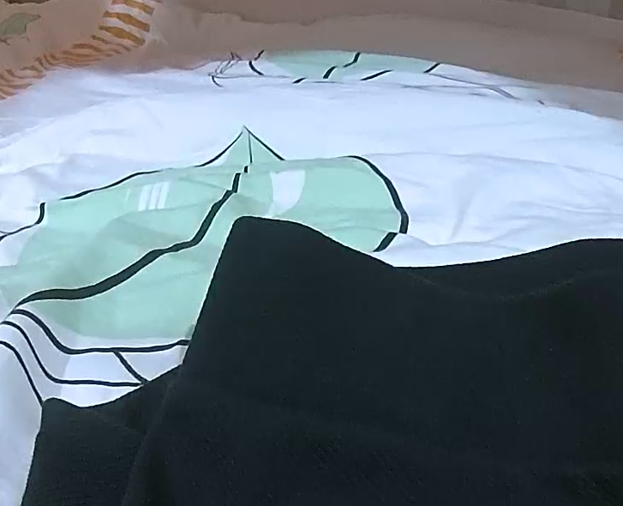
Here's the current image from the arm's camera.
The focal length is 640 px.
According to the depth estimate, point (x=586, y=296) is 17 centimetres from the camera.
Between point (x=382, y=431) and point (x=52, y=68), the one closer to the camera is point (x=382, y=431).
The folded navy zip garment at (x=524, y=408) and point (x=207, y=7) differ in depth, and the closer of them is the folded navy zip garment at (x=524, y=408).
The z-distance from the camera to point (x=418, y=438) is 14 centimetres.
